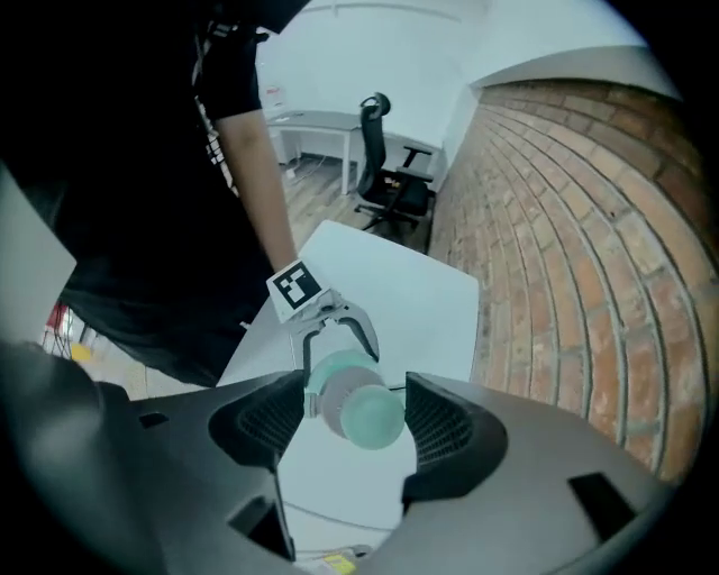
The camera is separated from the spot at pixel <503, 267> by 408 millimetres.
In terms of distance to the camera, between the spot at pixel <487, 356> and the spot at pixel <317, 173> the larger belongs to the spot at pixel <317, 173>.
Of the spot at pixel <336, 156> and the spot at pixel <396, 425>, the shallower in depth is the spot at pixel <396, 425>.
